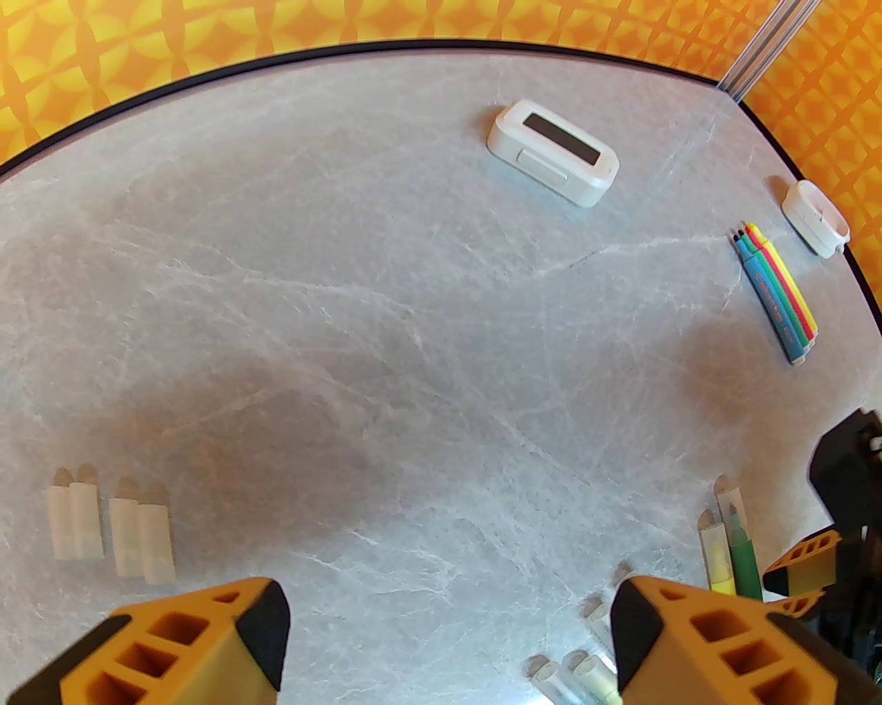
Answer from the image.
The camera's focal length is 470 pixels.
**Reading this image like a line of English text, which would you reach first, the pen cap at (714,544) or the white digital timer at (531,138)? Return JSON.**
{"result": "the white digital timer"}

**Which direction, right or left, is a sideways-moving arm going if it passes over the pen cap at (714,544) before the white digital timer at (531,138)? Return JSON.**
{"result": "left"}

